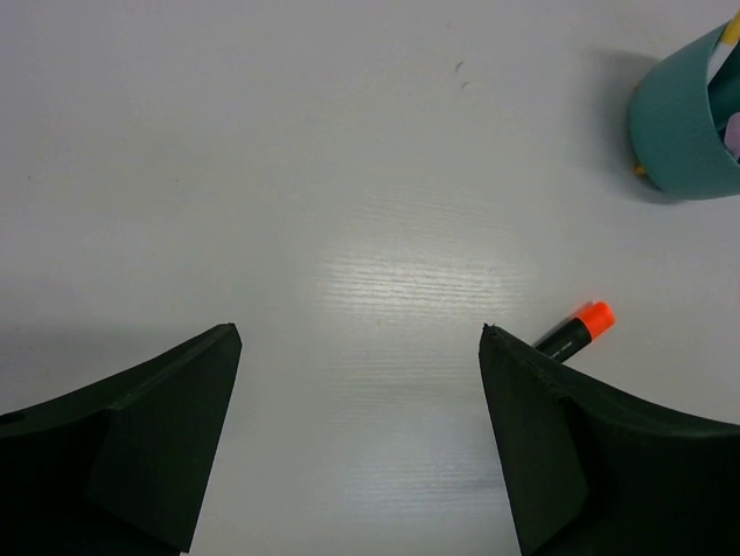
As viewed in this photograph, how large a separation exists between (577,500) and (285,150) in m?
0.328

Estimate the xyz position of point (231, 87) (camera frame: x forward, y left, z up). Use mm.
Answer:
(348, 105, 146)

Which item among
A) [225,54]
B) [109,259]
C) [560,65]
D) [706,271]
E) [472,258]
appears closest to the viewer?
[109,259]

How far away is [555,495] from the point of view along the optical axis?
0.087 meters

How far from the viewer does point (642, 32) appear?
0.467m

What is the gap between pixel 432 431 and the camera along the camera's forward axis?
381mm

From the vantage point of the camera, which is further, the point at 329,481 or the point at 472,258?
the point at 472,258

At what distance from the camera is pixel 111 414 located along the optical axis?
3.15 inches

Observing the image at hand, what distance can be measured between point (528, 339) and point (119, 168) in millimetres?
358

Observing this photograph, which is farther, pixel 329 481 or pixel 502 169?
pixel 502 169

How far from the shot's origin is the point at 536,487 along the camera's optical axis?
0.097 meters

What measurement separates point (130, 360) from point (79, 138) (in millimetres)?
158

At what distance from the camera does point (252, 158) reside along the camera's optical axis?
350mm

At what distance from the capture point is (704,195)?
422 mm

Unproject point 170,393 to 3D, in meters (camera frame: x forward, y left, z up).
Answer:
(0.102, 0.044, -0.026)

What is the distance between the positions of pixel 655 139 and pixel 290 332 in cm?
37.0

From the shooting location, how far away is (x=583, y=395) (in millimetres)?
86

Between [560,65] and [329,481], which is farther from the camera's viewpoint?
[560,65]

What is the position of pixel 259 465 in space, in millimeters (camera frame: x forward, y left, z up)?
(341, 82, -140)

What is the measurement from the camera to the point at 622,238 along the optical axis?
44.6 centimetres

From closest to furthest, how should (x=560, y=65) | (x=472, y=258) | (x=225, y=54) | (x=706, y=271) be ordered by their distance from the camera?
(x=225, y=54) → (x=472, y=258) → (x=560, y=65) → (x=706, y=271)

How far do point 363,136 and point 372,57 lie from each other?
69 millimetres

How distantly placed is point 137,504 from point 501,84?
1.405 ft
